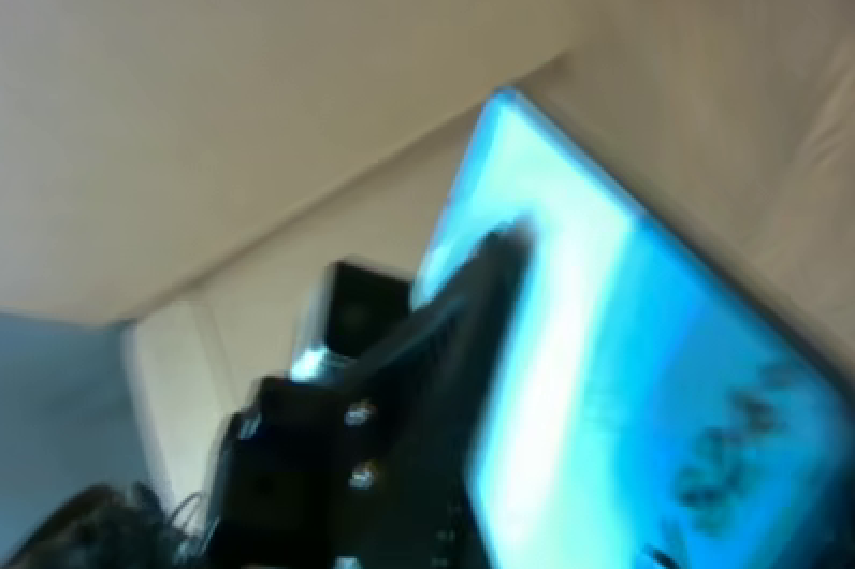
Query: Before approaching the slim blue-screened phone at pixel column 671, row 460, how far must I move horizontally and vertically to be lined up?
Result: Right: 2.2 centimeters, up: 0.8 centimeters
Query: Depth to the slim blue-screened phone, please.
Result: 9.5 centimeters
